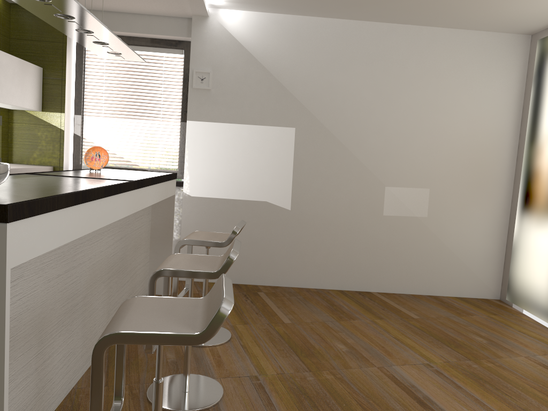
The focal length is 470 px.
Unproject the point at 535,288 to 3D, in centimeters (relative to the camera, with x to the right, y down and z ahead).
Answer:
(244, 78, 443)

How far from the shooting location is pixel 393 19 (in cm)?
462

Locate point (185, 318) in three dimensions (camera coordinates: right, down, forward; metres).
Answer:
(-0.31, 0.40, 1.68)

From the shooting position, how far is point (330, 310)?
4.30 meters

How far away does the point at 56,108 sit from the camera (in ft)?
15.8

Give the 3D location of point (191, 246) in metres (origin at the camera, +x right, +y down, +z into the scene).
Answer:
(-0.63, 0.32, 3.61)

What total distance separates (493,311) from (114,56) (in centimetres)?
409

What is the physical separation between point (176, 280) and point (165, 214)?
1203 millimetres

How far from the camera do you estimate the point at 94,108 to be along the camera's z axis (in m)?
5.03

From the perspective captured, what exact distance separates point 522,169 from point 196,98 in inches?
132

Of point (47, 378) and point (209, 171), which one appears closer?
point (47, 378)

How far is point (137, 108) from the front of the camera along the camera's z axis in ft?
16.5

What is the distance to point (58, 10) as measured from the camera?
7.82 ft

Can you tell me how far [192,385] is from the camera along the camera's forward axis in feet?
8.84

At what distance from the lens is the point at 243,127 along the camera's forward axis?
15.7ft

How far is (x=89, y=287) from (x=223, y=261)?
91cm

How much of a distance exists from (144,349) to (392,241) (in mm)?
2838

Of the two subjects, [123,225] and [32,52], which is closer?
[123,225]

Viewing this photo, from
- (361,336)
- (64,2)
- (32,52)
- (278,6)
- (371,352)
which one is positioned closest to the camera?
(64,2)

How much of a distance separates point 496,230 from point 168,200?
133 inches

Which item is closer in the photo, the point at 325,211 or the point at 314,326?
the point at 314,326

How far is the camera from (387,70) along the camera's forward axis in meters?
4.79

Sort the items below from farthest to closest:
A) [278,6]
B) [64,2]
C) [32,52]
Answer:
1. [32,52]
2. [278,6]
3. [64,2]
